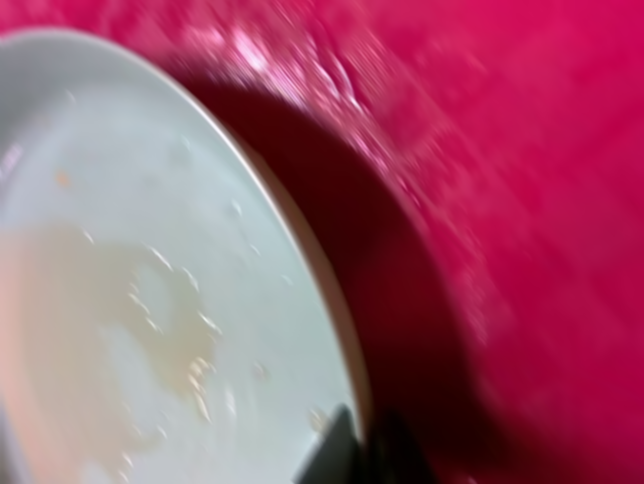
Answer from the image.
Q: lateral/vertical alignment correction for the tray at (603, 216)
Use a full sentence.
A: The end effector points straight at the tray at (603, 216) after shifting 3.9cm right and 4.5cm up.
